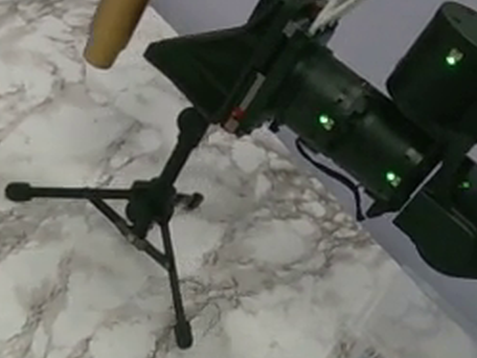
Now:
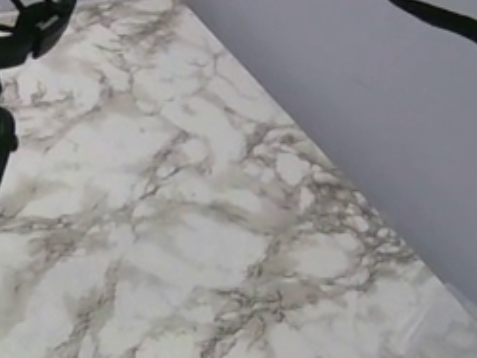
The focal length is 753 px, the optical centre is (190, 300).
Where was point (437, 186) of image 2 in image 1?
hidden
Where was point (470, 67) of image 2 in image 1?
hidden
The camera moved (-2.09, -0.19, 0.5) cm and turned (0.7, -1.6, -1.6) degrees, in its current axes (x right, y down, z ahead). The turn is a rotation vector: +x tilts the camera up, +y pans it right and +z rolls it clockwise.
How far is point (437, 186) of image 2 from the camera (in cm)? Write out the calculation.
In image 1: hidden, so can't triangulate
Estimated depth ~ 84.4 cm
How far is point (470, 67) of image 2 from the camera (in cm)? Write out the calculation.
In image 1: hidden, so can't triangulate
Estimated depth ~ 77.6 cm
